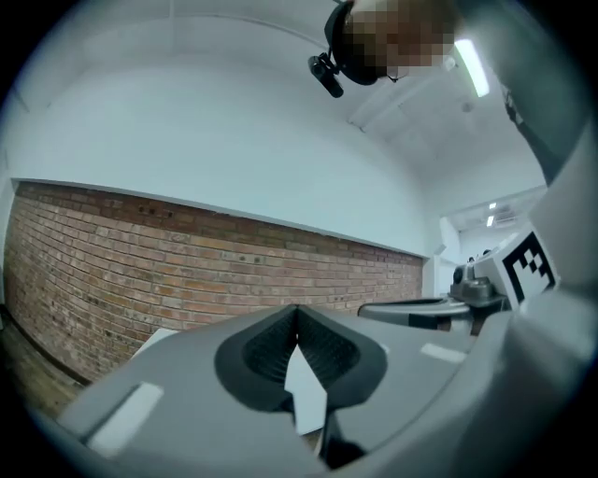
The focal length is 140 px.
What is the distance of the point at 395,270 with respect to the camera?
1.41m

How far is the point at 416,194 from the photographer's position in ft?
5.91

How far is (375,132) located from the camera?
1.55 metres

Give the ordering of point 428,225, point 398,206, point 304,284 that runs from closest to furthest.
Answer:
point 304,284 < point 398,206 < point 428,225

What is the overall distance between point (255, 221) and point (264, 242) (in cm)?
13.5

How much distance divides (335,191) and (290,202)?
0.38 metres

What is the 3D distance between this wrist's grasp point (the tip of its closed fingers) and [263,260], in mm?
729

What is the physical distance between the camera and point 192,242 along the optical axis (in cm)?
64.6

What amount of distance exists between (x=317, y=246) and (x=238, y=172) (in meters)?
0.68

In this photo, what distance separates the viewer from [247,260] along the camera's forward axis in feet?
2.50

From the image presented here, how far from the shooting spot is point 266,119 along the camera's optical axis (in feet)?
2.62

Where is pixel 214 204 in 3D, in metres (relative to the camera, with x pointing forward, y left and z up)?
(0.599, 0.393, 0.158)

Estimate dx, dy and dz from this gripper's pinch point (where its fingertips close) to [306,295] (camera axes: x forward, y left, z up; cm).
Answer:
(77.6, -5.2, -32.3)

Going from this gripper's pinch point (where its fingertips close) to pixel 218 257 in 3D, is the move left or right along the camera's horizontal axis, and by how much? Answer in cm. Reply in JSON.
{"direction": "left", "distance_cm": 43.6}

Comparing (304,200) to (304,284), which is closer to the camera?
(304,200)

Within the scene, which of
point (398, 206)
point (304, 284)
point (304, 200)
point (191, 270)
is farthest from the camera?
point (398, 206)

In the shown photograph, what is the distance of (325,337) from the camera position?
0.239 ft

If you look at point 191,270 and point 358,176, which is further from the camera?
point 358,176

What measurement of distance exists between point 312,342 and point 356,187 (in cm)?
120.1

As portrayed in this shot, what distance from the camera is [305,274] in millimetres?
906

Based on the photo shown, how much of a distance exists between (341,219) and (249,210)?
1.956 ft

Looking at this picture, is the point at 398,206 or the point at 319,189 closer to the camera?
the point at 319,189

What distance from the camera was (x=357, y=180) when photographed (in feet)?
3.60

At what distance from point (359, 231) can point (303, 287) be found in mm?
574

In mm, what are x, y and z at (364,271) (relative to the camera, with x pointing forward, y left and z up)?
(1160, -592, -291)

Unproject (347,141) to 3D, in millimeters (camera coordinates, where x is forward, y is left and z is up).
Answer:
(1156, -473, 933)

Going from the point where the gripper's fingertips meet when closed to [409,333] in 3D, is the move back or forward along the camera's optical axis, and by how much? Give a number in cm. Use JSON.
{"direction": "back", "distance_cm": 6.0}
